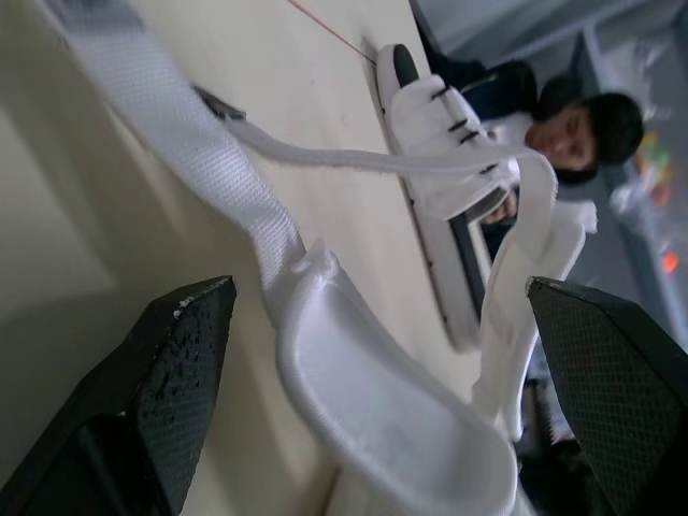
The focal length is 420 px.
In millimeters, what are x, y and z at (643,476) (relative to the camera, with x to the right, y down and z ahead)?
(44, 33, 62)

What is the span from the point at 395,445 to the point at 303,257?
0.144ft

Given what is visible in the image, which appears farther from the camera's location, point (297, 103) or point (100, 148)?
point (297, 103)

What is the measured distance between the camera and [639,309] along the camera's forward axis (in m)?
0.074

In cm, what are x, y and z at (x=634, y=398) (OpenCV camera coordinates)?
(4.4, 2.2, 6.4)

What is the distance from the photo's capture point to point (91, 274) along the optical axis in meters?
0.087

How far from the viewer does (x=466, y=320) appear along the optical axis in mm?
332

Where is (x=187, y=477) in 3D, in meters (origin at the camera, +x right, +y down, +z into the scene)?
(-0.027, 0.037, 0.071)

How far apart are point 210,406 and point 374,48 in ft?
1.235

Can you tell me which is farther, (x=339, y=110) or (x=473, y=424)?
(x=339, y=110)

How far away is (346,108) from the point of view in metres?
0.273

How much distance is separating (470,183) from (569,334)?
24.7cm

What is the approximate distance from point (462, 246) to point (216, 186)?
0.271m

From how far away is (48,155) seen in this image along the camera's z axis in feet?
0.281

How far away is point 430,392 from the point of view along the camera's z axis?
103 mm

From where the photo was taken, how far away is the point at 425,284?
32.6 centimetres

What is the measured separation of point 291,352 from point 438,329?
0.867ft

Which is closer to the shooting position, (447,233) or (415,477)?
(415,477)

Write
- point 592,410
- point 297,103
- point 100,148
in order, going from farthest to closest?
1. point 297,103
2. point 100,148
3. point 592,410

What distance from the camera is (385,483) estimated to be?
0.073m

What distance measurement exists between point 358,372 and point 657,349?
0.053m

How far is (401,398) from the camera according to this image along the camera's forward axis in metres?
0.095

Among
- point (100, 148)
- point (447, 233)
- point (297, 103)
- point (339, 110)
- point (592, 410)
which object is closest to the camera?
point (592, 410)
